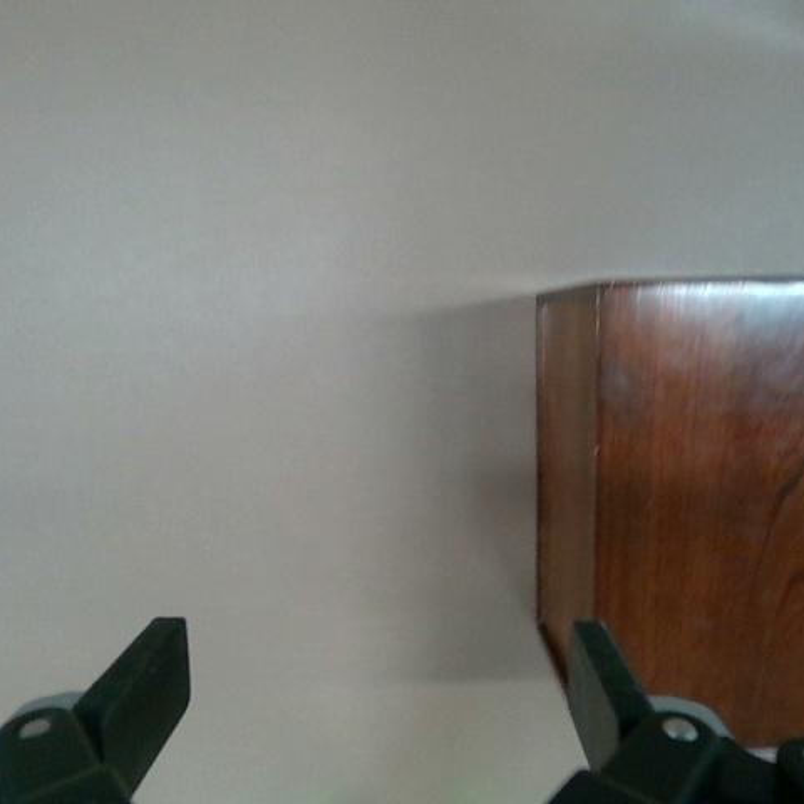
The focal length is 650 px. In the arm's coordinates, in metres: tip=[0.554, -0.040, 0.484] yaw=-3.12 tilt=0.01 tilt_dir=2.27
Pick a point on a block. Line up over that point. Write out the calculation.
Block: pixel (742, 436)
Going straight down, the gripper lands at: (406, 424)
Offset right in the image ≈ 0.233 m
Offset up in the image ≈ 0.012 m
Image right, in the arm's axes = (cos(yaw), sin(yaw)) = (cos(-3.12), sin(-3.12)) = (-1.000, -0.022)
Image up, in the arm's axes = (-sin(yaw), cos(yaw)) = (0.022, -1.000)
Move = offset right * image right + offset up * image up = 0.233 * (-1.000, -0.022) + 0.012 * (0.022, -1.000) = (-0.233, -0.017) m
Target = tip + move = (0.554, -0.040) + (-0.233, -0.017) = (0.321, -0.057) m
Distance to move = sqrt((-0.233)^2 + (-0.017)^2) = 0.234 m
Lined up to begin with (within 0.02 m)? 0.234 >= 0.02, so no
